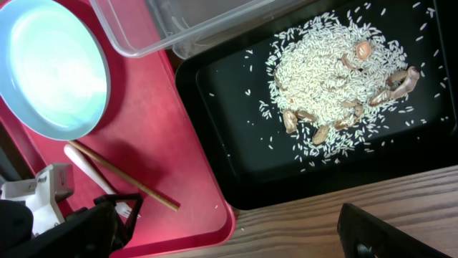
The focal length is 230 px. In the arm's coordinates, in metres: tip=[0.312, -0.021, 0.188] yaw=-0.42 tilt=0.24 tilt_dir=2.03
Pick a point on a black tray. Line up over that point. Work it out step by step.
Black tray: at (261, 179)
Spot straight below the gripper: (257, 114)
Error right in the image ≈ 0.008 m
Error up in the image ≈ -0.086 m
Image right, in the arm's axes = (cos(yaw), sin(yaw)) = (cos(-0.42), sin(-0.42)) = (0.913, -0.408)
Image up, in the arm's axes = (-sin(yaw), cos(yaw)) = (0.408, 0.913)
Move = error right · image right + error up · image up = 0.008 · (0.913, -0.408) + (-0.086) · (0.408, 0.913) = (-0.028, -0.082) m
Goal = tip + move = (0.312, -0.021) + (-0.028, -0.082) = (0.284, -0.103) m
Distance to move = √((-0.028)² + (-0.082)²) = 0.087 m
Lined up before the move (within 0.02 m)? 0.087 ≥ 0.02, so no
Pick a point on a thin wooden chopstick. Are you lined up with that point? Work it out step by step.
Thin wooden chopstick: at (75, 143)
Spot straight below the gripper: (257, 114)
Error right in the image ≈ -0.269 m
Error up in the image ≈ -0.057 m
Image right, in the arm's axes = (cos(yaw), sin(yaw)) = (cos(-0.42), sin(-0.42)) = (0.913, -0.408)
Image up, in the arm's axes = (-sin(yaw), cos(yaw)) = (0.408, 0.913)
Move = error right · image right + error up · image up = -0.269 · (0.913, -0.408) + (-0.057) · (0.408, 0.913) = (-0.269, 0.058) m
Goal = tip + move = (0.312, -0.021) + (-0.269, 0.058) = (0.043, 0.037) m
Distance to move = √((-0.269)² + 0.058²) = 0.275 m
Lined up (within 0.02 m)? 0.275 ≥ 0.02, so no
